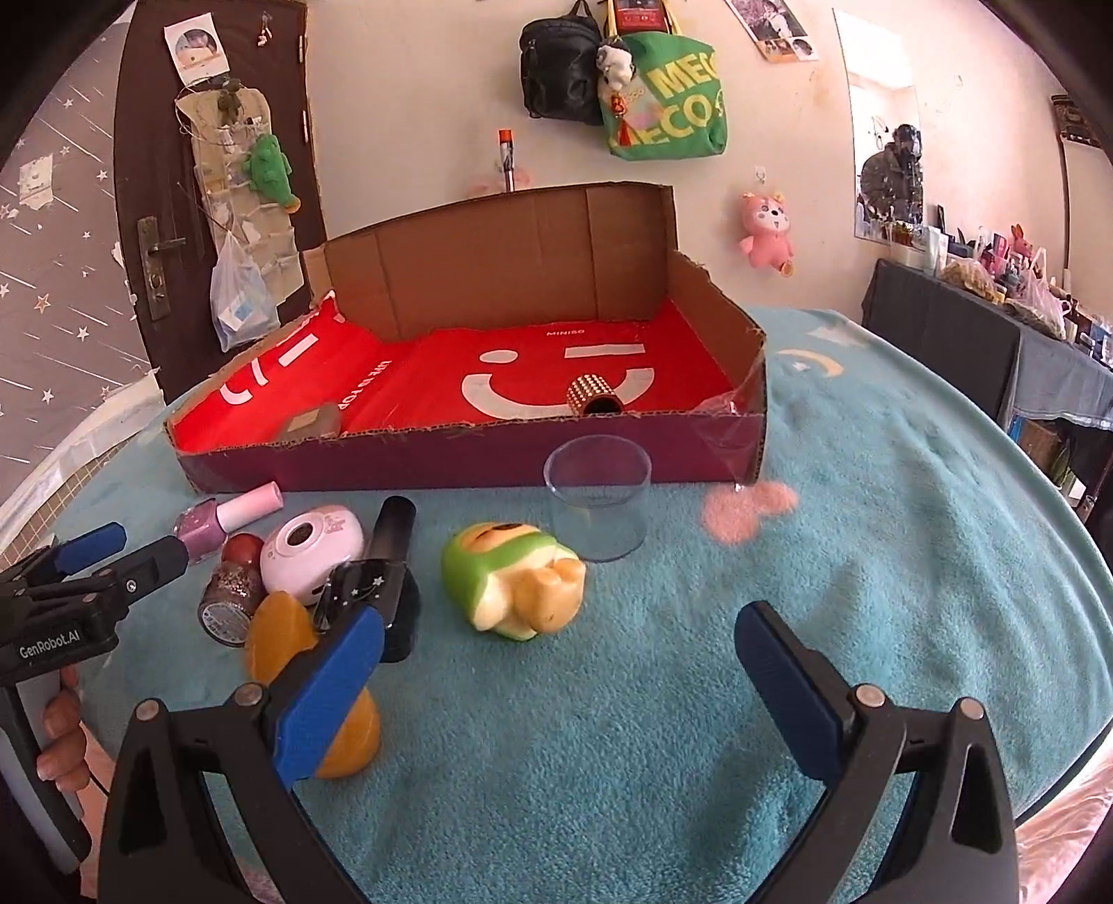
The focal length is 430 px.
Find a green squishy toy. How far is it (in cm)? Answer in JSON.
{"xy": [512, 578], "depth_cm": 12.3}
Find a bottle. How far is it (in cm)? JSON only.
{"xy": [202, 526], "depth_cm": 17.8}
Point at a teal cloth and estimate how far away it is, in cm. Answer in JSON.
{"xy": [612, 758], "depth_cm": 10.0}
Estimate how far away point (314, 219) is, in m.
1.07
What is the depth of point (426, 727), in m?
0.11
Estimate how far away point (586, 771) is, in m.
0.10
